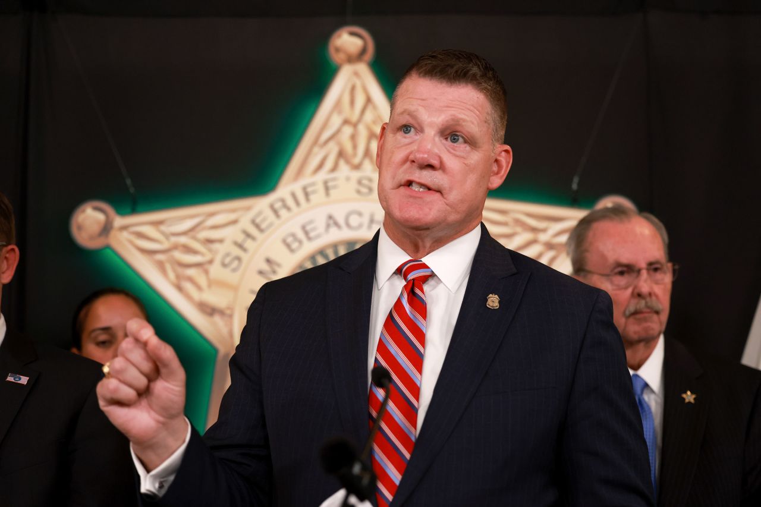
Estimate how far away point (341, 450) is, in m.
1.280
